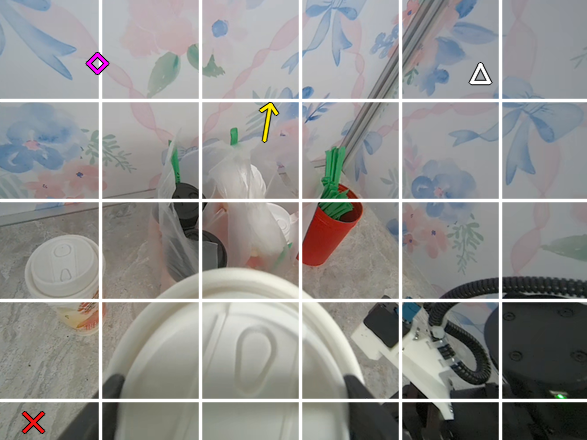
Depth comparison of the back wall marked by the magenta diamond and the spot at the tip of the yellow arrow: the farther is the spot at the tip of the yellow arrow.
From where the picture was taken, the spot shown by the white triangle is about sixty-nine centimetres away.
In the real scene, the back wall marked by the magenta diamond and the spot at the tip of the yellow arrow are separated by thirty-seven centimetres, point to point.
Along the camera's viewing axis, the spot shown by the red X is thirty-six centimetres out.
